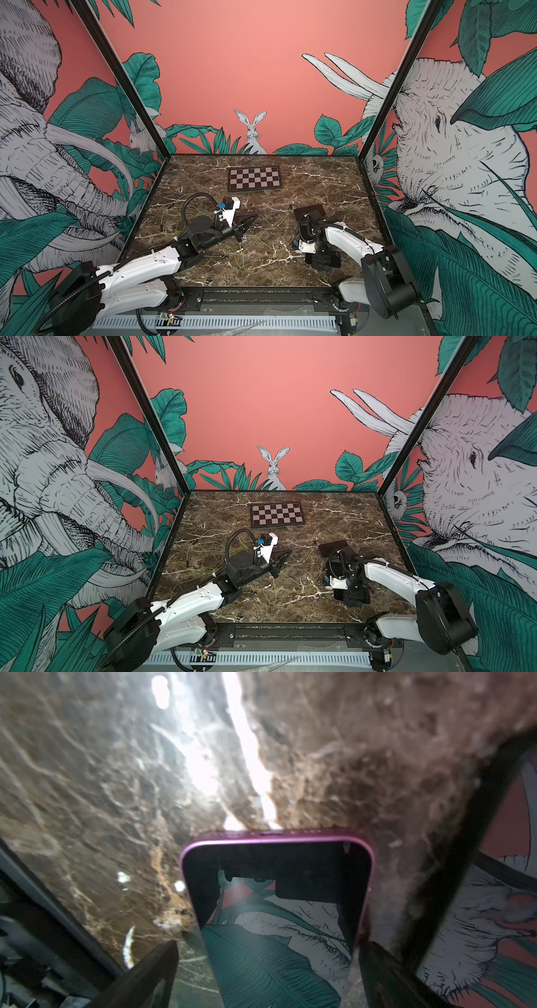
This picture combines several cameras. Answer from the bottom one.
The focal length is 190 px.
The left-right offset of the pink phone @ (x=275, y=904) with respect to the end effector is 4 mm right.
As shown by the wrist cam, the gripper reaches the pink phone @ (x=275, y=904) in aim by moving up.
